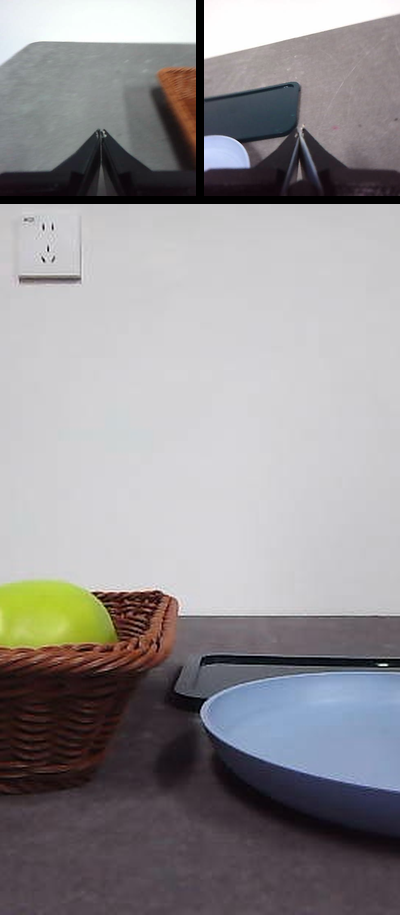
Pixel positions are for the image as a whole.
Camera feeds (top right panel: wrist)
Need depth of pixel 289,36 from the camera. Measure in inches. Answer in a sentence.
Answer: The picture puts pixel 289,36 at a depth of 28.9 inches.
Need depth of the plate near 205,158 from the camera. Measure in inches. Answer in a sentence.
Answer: The picture puts the plate near 205,158 at a depth of 11.6 inches.
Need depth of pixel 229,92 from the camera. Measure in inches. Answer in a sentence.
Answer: The picture puts pixel 229,92 at a depth of 18.8 inches.
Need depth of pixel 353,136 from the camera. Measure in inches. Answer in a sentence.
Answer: The picture puts pixel 353,136 at a depth of 10.6 inches.
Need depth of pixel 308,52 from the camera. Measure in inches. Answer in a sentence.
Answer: The picture puts pixel 308,52 at a depth of 22.8 inches.
